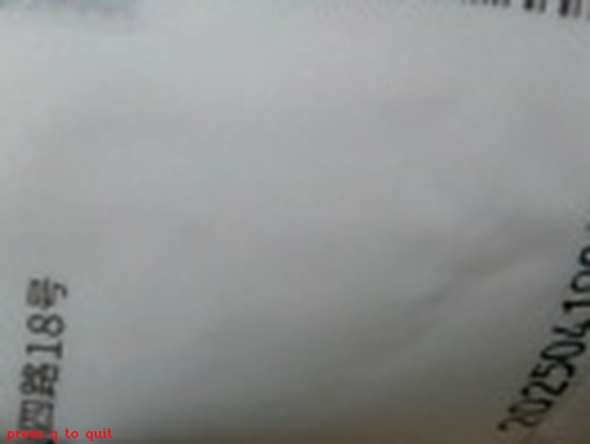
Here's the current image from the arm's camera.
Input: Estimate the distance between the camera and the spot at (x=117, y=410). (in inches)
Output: 2.3 inches
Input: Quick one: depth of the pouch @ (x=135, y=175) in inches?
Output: 2.2 inches
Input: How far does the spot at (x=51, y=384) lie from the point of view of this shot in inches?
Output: 2.3 inches
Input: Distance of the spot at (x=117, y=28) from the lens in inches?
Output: 2.2 inches
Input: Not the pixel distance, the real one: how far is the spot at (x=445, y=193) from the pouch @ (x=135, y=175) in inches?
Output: 0.7 inches
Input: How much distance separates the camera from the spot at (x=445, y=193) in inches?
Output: 2.2 inches
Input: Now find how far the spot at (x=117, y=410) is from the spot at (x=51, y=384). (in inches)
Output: 0.2 inches
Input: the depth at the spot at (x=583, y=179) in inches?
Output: 2.3 inches
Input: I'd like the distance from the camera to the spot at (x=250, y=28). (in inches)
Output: 2.2 inches
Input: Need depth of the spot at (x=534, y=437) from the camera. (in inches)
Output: 2.6 inches
